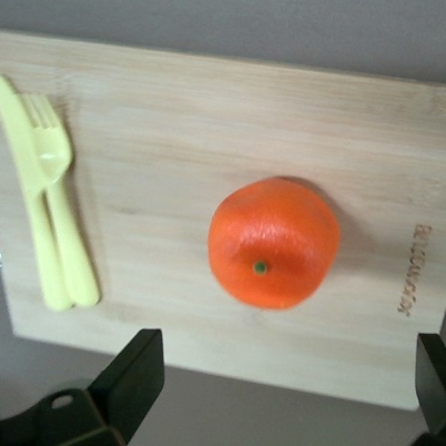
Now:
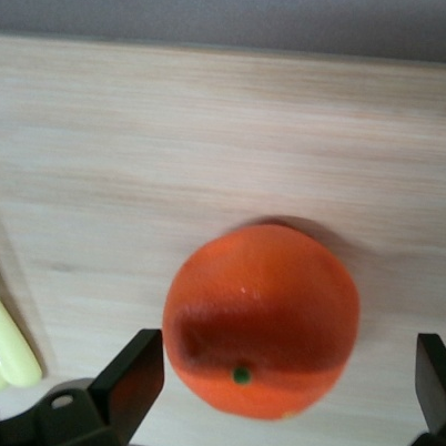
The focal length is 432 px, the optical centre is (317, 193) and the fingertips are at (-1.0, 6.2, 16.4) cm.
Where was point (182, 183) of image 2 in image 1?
[222, 150]
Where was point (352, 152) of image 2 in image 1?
[339, 133]
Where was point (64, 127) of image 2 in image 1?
[146, 107]
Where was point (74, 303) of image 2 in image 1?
[132, 240]
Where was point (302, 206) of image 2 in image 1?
[303, 170]
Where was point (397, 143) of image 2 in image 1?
[369, 128]
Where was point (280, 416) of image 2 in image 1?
[282, 306]
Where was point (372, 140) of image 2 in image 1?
[352, 125]
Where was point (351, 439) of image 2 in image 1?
[330, 360]
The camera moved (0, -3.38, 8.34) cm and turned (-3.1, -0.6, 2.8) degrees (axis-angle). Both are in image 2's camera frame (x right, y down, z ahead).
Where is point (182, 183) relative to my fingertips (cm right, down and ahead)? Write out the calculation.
Match in image 1: (222, 150)
Lens distortion: small
Without the rotation = (222, 150) rotated by (3.1, 0.6, -2.8) degrees = (224, 131)
Parallax in y = 131 − 183 = -52 px
Pixels from centre = 131 − 193 = -62 px
Depth = (focal length × move down − pixels from centre × move ahead) ÷ parallax = (432 × (-3.38) − (-62) × 8.34) ÷ (-52) = (-1460.16 − (-517.08)) ÷ (-52) = -943.08 ÷ (-52) = 18.1 cm
Right of the camera = (x − centre x) × depth ÷ focal length = (182 − 317) × 18.1 ÷ 432 = -5.7 cm
Down from the camera = (y − centre y) × depth ÷ focal length = (183 − 193) × 18.1 ÷ 432 = -0.4 cm
From the fingertips = (right, down, depth) − fingertips = (-5.7, -0.4, 18.1) − (-1.0, 6.2, 16.4) = (-4.7, -6.6, 1.7) cm
Between the fingers? no
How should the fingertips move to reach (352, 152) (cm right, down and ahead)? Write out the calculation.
Match in image 1: (339, 133)
Lens distortion: small
Without the rotation = (339, 133) rotated by (3.1, 0.6, -2.8) degrees = (340, 108)
Parallax in y = 108 − 152 = -44 px
Pixels from centre = 108 − 193 = -85 px
Depth = (focal length × move down − pixels from centre × move ahead) ÷ parallax = (432 × (-3.38) − (-85) × 8.34) ÷ (-44) = (-1460.16 − (-708.9)) ÷ (-44) = -751.26 ÷ (-44) = 17.1 cm
Right of the camera = (x − centre x) × depth ÷ focal length = (352 − 317) × 17.1 ÷ 432 = 1.4 cm
Down from the camera = (y − centre y) × depth ÷ focal length = (152 − 193) × 17.1 ÷ 432 = -1.6 cm
From the fingertips = (right, down, depth) − fingertips = (1.4, -1.6, 17.1) − (-1.0, 6.2, 16.4) = (2.4, -7.8, 0.7) cm
Between the fingers? no
